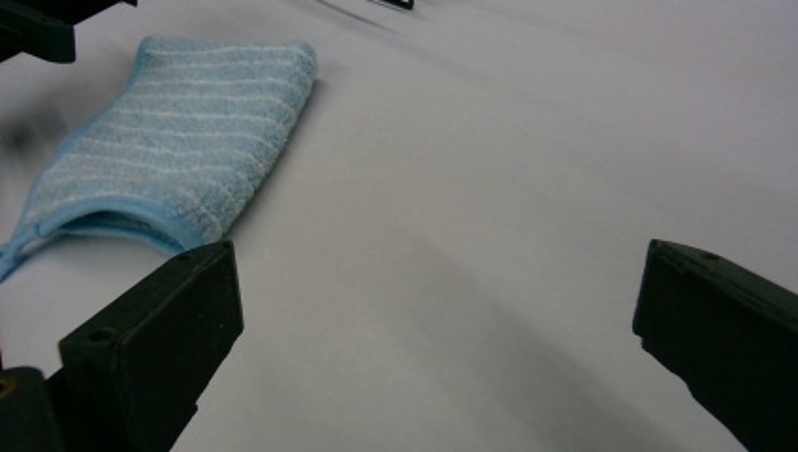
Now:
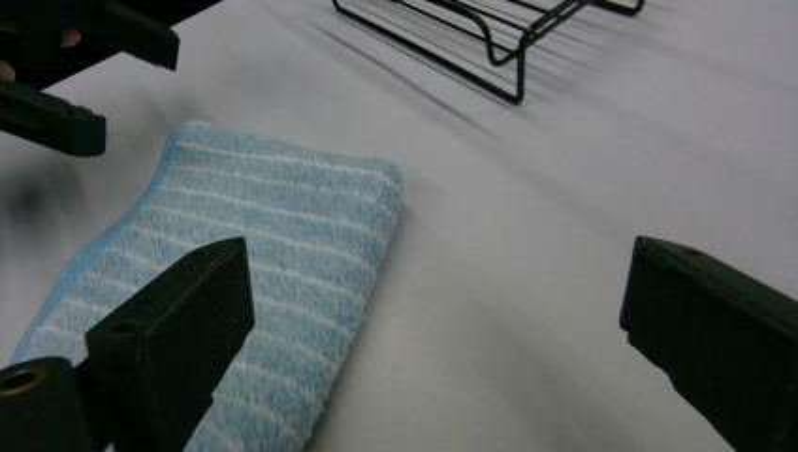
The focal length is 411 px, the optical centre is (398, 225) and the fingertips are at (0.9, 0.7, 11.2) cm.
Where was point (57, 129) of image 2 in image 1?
[33, 34]
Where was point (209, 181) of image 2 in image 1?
[172, 74]
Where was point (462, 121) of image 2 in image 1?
[368, 24]
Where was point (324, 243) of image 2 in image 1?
[256, 94]
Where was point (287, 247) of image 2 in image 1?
[228, 101]
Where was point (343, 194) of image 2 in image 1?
[269, 63]
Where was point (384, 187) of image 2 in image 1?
[300, 57]
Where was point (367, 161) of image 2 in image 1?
[288, 42]
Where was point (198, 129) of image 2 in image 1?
[162, 39]
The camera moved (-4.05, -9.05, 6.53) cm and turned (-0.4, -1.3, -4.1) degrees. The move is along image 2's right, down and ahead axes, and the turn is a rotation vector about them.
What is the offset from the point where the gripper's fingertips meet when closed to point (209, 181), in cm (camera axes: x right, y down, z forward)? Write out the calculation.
Same point in image 1: (172, 74)
Lens distortion: small
With the camera's turn undone = (172, 74) rotated by (0.4, 1.3, 4.1) degrees = (195, 57)
Shift in y = 57 − 181 = -124 px
Pixels from centre = 57 − 225 = -168 px
Depth = (focal length × move down − pixels from centre × move ahead) ÷ shift = (411 × (-9.05) − (-168) × 6.53) ÷ (-124) = (-3719.55 − (-1097.04)) ÷ (-124) = -2622.51 ÷ (-124) = 21.1 cm
Right of the camera = (x − centre x) × depth ÷ focal length = (209 − 398) × 21.1 ÷ 411 = -9.7 cm
Down from the camera = (y − centre y) × depth ÷ focal length = (181 − 225) × 21.1 ÷ 411 = -2.3 cm
From the fingertips = (right, down, depth) − fingertips = (-9.7, -2.3, 21.1) − (0.9, 0.7, 11.2) = (-10.6, -3.0, 9.9) cm
If I closed now, would that point be between the fingertips? no
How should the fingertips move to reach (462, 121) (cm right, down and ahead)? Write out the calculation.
Same point in image 1: (368, 24)
Lens distortion: small
With the camera's turn undone = (368, 24) rotated by (0.4, 1.3, 4.1) degrees = (392, 19)
Shift in y = 19 − 121 = -102 px
Pixels from centre = 19 − 225 = -206 px
Depth = (focal length × move down − pixels from centre × move ahead) ÷ shift = (411 × (-9.05) − (-206) × 6.53) ÷ (-102) = (-3719.55 − (-1345.18)) ÷ (-102) = -2374.37 ÷ (-102) = 23.3 cm
Right of the camera = (x − centre x) × depth ÷ focal length = (462 − 398) × 23.3 ÷ 411 = 3.6 cm
Down from the camera = (y − centre y) × depth ÷ focal length = (121 − 225) × 23.3 ÷ 411 = -5.9 cm
From the fingertips = (right, down, depth) − fingertips = (3.6, -5.9, 23.3) − (0.9, 0.7, 11.2) = (2.7, -6.6, 12.1) cm
If I closed now, would that point be between the fingertips? no
